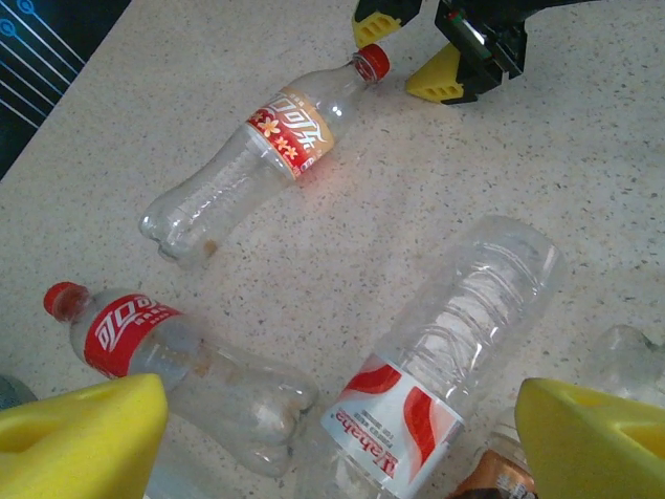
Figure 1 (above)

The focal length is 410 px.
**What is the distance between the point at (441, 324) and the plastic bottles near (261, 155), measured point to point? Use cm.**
18.9 cm.

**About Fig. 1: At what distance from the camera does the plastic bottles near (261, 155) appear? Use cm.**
31.6 cm.

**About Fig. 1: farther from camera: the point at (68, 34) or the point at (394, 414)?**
The point at (68, 34).

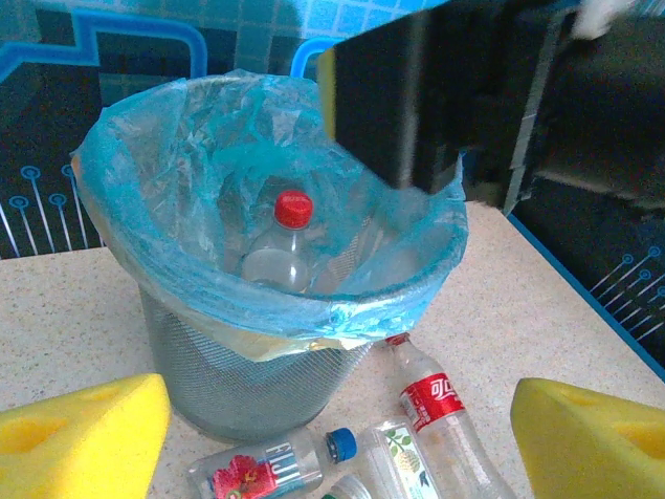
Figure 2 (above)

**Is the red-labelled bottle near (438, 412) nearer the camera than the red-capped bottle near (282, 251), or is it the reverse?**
The red-capped bottle.

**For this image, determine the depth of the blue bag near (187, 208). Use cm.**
34.3 cm.

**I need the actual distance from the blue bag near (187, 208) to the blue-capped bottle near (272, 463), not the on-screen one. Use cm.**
23.9 cm.

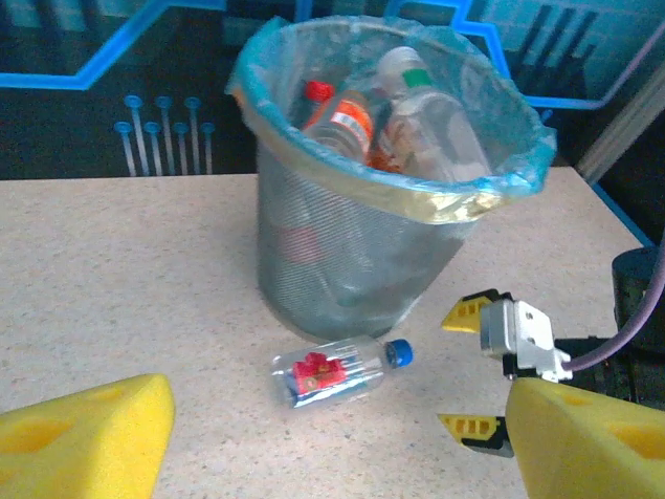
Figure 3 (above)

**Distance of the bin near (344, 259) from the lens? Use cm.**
35.3 cm.

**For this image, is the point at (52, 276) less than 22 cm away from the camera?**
No.

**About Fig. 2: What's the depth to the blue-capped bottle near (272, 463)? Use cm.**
36.6 cm.

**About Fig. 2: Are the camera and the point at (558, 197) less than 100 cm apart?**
Yes.

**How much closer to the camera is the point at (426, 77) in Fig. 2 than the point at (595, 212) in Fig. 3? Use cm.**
65.5 cm.

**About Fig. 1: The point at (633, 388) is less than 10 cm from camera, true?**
No.

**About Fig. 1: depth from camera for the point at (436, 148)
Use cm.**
33.1 cm.

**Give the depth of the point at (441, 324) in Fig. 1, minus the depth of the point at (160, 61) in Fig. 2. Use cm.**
-19.9 cm.

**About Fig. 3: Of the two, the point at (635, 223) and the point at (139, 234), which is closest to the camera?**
The point at (139, 234).

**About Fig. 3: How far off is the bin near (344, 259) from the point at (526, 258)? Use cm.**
43.8 cm.

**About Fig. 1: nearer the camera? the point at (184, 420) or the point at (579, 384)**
The point at (579, 384).

